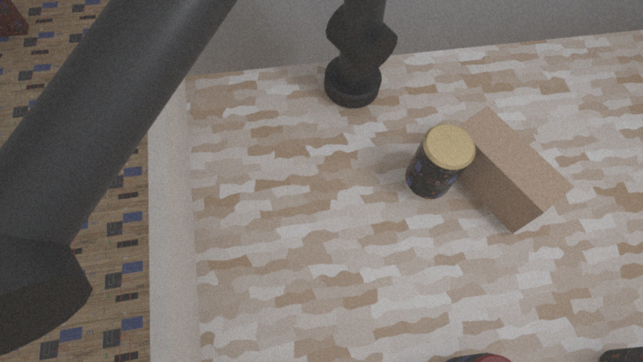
The camera's distance to point <553, 151> comes out to 71.2 cm.
The camera's distance to the can at pixel <439, 161> comes out to 56.1 cm.
The camera's distance to the box at pixel <509, 172> comes out to 58.2 cm.
